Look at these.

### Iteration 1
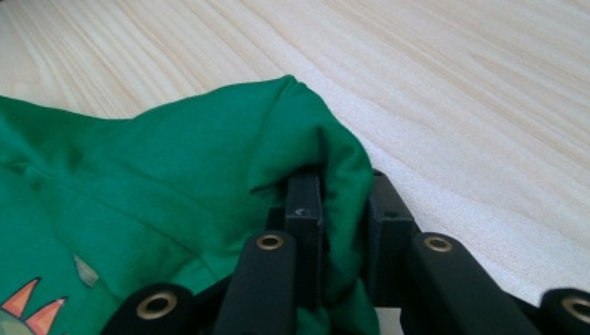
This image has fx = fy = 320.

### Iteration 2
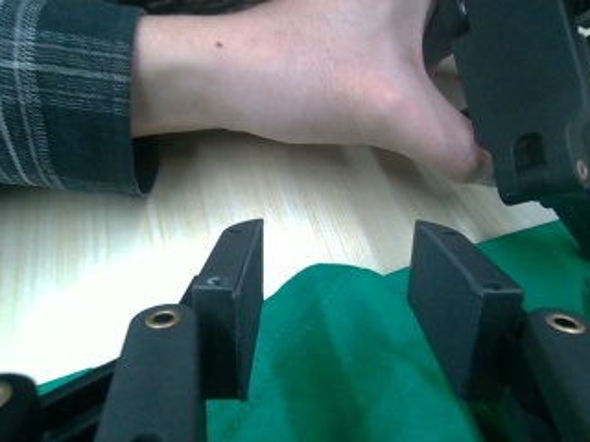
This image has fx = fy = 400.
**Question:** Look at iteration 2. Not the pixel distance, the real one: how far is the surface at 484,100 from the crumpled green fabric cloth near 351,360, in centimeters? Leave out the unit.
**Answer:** 8.3

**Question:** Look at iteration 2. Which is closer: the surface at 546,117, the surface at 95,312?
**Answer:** surface at 546,117

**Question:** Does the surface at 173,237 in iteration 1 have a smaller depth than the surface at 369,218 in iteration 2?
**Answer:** Yes.

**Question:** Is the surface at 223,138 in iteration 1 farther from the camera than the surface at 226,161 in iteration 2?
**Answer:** No.

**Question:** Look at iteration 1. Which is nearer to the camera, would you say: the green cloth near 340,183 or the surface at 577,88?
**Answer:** green cloth near 340,183

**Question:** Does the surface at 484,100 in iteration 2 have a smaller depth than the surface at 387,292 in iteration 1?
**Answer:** No.

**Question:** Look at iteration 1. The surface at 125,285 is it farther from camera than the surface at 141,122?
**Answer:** No.

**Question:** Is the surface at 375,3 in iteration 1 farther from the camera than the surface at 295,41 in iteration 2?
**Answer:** Yes.

